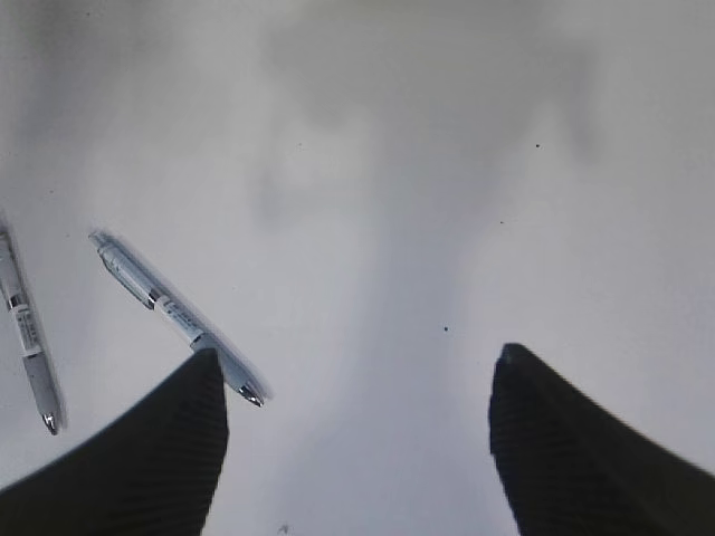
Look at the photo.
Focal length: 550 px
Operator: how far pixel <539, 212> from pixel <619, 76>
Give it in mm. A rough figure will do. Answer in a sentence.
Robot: In the real scene, pixel <539, 212> and pixel <619, 76> are separated by 74 mm, point to point.
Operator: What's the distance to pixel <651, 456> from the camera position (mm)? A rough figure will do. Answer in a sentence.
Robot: Relative to the camera, pixel <651, 456> sits at a depth of 76 mm.
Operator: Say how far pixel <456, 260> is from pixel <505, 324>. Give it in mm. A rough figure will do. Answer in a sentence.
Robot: The Euclidean distance from pixel <456, 260> to pixel <505, 324> measures 42 mm.
